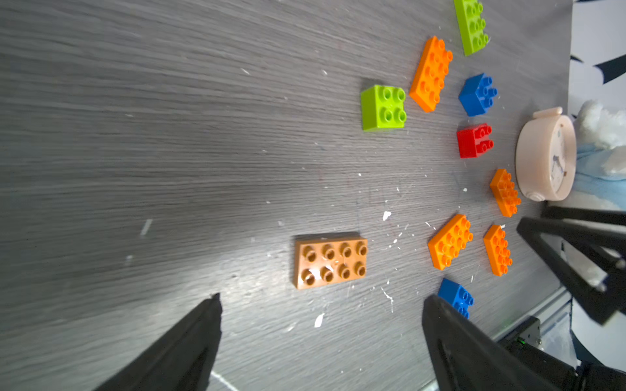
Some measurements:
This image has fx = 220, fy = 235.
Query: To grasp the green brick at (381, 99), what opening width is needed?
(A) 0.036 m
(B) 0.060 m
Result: (A) 0.036 m
